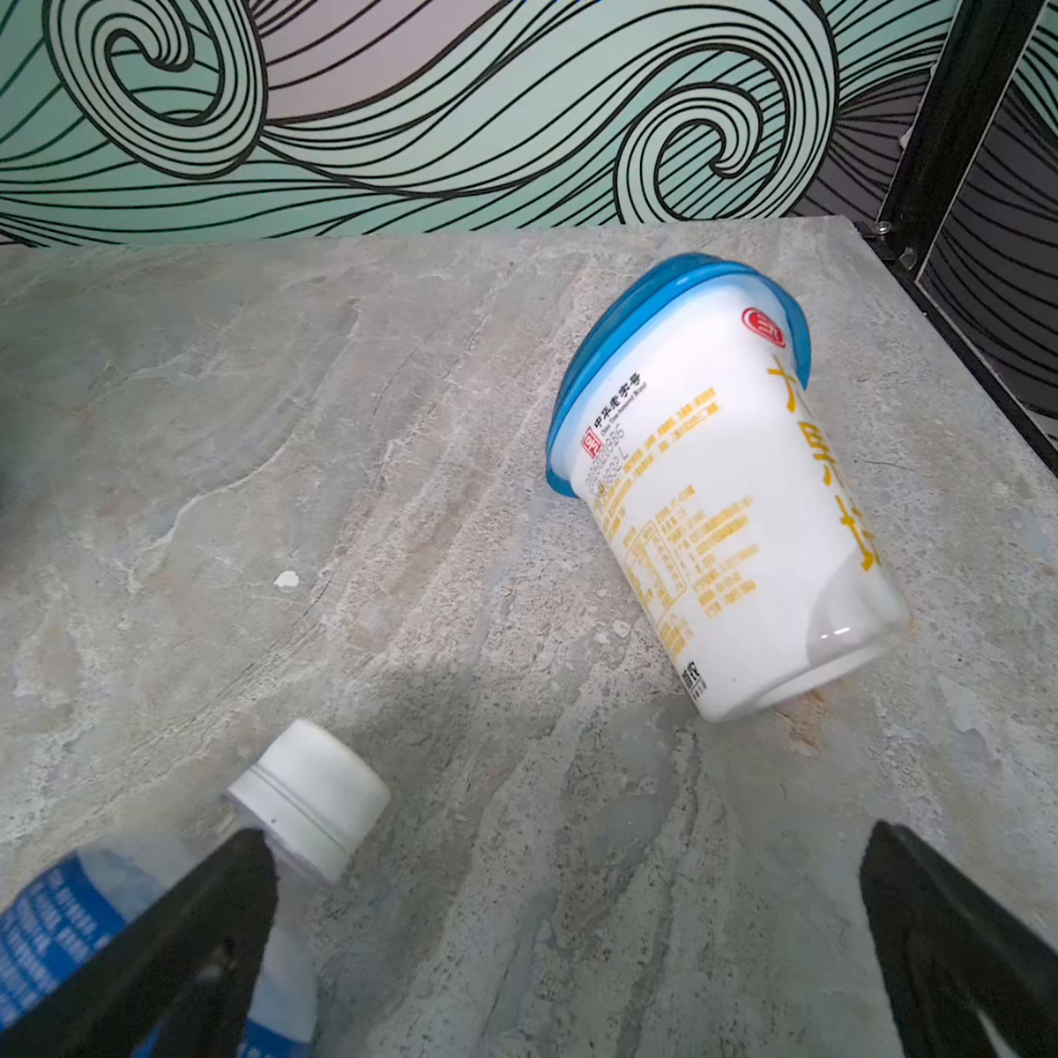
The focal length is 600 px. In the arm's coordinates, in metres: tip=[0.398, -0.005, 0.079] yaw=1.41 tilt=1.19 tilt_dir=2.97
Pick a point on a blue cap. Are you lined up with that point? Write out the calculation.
Blue cap: at (685, 270)
Spot straight below the gripper: (548, 944)
Gap right in the image ≈ 0.036 m
Gap up in the image ≈ 0.139 m
Image right, in the arm's axes = (cos(yaw), sin(yaw)) = (cos(1.41), sin(1.41)) = (0.160, 0.987)
Image up, in the arm's axes = (-sin(yaw), cos(yaw)) = (-0.987, 0.160)
Move = gap right · image right + gap up · image up = 0.036 · (0.160, 0.987) + 0.139 · (-0.987, 0.160) = (-0.131, 0.058) m
New position = tip + move = (0.398, -0.005) + (-0.131, 0.058) = (0.267, 0.053) m
Distance to move = √((-0.131)² + 0.058²) = 0.143 m
Lined up (within 0.02 m)? 0.143 ≥ 0.02, so no
